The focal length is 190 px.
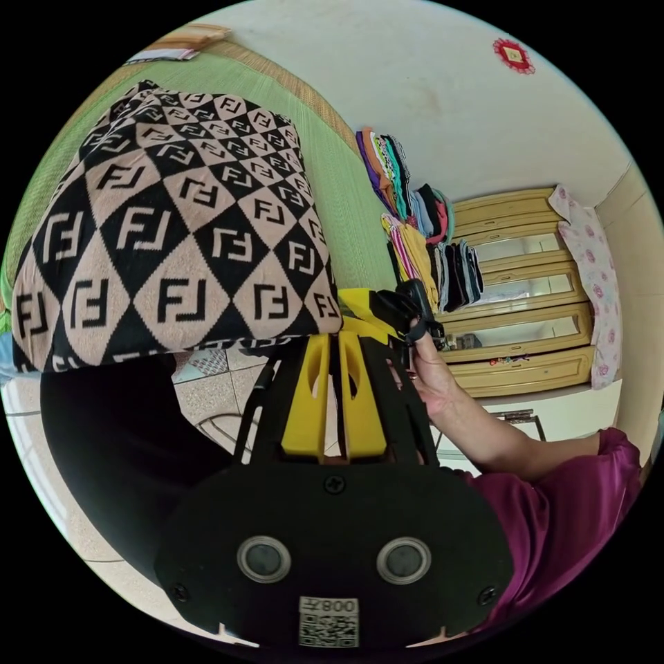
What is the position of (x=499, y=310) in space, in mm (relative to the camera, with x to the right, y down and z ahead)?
(1641, -284, 1511)

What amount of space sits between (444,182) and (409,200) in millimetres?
926

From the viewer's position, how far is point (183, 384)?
24.75 inches

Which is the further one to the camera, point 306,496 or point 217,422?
point 217,422

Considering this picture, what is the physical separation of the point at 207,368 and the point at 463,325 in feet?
7.390

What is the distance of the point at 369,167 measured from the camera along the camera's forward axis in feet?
2.678

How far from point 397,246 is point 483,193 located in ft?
5.958

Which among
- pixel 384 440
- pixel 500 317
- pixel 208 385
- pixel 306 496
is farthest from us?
pixel 500 317

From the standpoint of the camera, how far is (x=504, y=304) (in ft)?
4.796

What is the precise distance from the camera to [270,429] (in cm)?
6.6

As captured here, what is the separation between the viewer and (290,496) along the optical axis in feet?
0.143

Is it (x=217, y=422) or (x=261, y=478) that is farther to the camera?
(x=217, y=422)

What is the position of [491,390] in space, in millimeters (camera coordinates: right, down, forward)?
(1752, 578, 1712)

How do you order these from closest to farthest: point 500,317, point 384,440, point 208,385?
point 384,440 → point 208,385 → point 500,317

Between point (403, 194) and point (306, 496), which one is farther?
point (403, 194)

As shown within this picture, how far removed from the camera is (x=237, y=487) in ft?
0.143

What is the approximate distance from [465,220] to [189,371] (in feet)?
8.225

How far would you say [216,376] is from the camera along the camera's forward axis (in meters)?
0.748

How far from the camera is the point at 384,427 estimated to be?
0.069 metres

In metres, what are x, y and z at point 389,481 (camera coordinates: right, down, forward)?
(0.016, 0.042, 0.047)

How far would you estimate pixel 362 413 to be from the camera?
7.3 cm

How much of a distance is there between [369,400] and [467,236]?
7.338 ft

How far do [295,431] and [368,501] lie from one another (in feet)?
0.117
